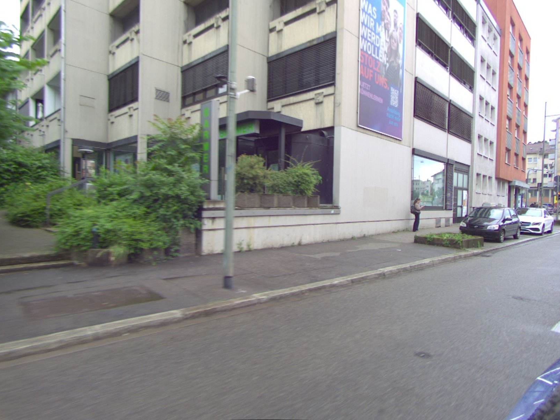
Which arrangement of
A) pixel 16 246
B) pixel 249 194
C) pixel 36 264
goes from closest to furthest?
1. pixel 36 264
2. pixel 16 246
3. pixel 249 194

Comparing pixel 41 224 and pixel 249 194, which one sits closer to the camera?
pixel 249 194

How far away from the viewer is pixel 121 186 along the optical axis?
8.46 meters

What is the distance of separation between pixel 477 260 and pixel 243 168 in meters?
7.15

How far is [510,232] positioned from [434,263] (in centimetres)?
848

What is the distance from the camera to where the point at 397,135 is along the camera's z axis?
52.7ft

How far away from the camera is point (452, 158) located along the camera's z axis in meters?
21.4

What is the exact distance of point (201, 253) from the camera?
336 inches

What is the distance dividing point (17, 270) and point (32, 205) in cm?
540

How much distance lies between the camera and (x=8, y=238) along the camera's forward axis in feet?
27.4

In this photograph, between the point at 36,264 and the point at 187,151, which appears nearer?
the point at 36,264

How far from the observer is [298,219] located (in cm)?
1120

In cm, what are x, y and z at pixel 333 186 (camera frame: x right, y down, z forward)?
(200, -86, 1307)

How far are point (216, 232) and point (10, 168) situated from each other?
37.9 feet

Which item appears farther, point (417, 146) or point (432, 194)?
point (432, 194)

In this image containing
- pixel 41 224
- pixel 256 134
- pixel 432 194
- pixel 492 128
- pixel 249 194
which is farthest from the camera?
pixel 492 128

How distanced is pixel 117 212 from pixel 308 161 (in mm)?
6705

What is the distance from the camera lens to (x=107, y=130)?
18042 mm

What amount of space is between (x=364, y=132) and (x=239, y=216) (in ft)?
23.5

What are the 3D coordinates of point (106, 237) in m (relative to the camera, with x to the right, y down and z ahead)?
(-3.54, 0.53, 7.00)

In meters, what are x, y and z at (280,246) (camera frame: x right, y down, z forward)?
(0.02, 1.06, 10.64)

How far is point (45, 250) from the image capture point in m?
6.76

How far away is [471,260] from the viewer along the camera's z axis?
395 inches
